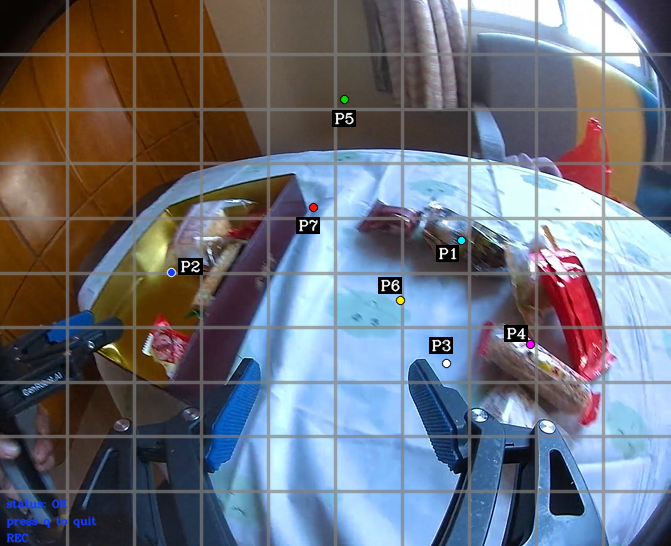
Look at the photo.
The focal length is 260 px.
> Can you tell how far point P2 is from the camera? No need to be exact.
Looks like 33 centimetres.
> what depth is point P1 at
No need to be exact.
Somewhere near 21 centimetres.
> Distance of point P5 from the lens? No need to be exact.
About 112 centimetres from the camera.
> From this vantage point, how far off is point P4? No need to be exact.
Roughly 14 centimetres from the viewpoint.
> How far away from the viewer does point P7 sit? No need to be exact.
The depth is 33 centimetres.
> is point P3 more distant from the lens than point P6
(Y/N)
N.
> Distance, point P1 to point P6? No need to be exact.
It's about 8 centimetres.
